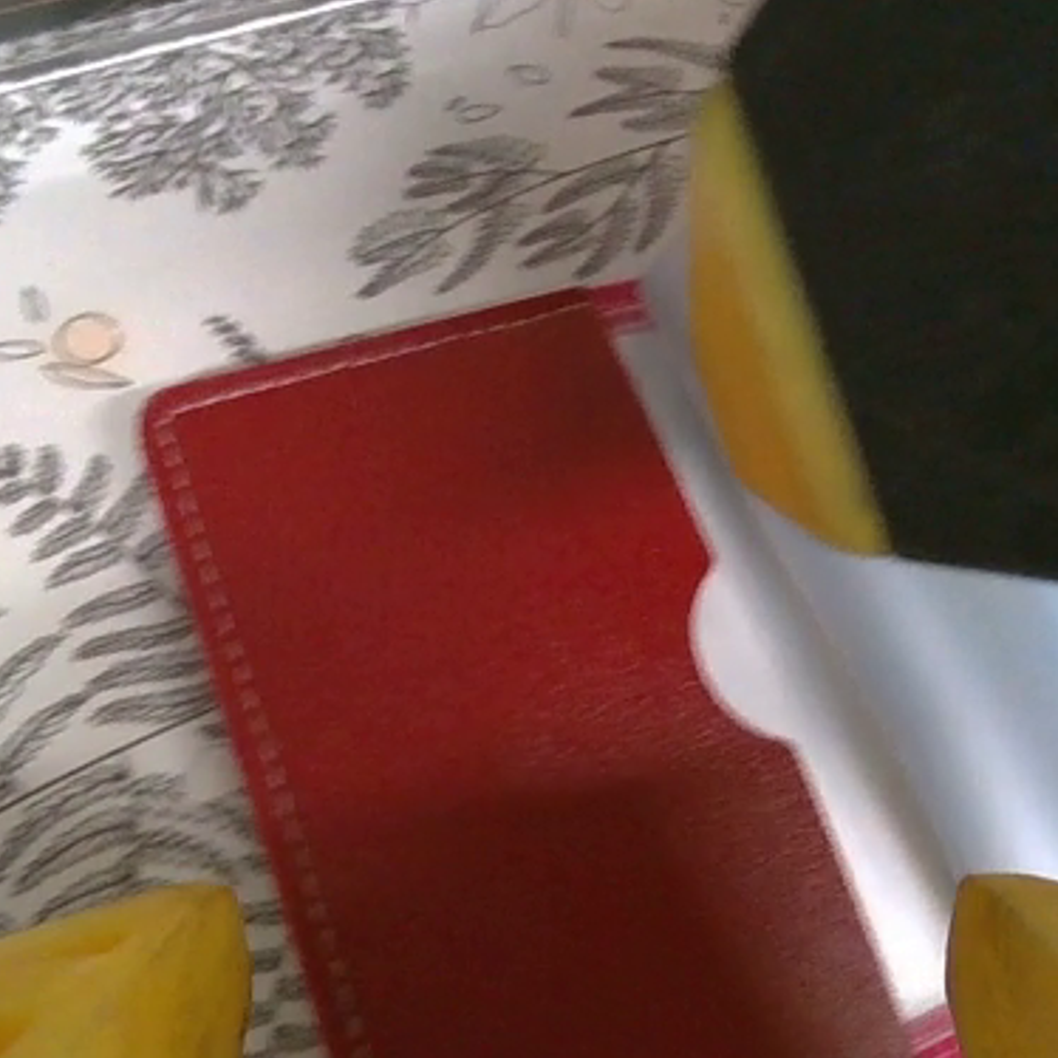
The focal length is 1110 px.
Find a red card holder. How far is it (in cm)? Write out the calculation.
Position in the image: (592, 968)
Edge pixels: (270, 851), (725, 713)
Size in the image = sqrt((725 - 270)^2 + (851 - 713)^2) = 475 px
Actual size ≈ 5.4 cm
Distance = focal length * actual size / size in the image = 1110 * 5.4 / 475 = 12.6 cm
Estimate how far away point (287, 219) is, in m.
0.149
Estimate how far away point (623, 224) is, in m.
0.155
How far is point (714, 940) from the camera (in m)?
0.123
